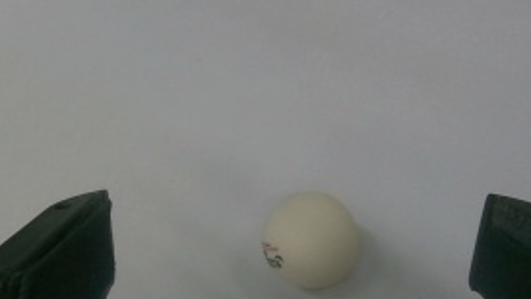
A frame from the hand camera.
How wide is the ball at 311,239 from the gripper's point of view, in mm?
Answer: 39 mm.
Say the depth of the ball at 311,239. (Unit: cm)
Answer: 16.3 cm.
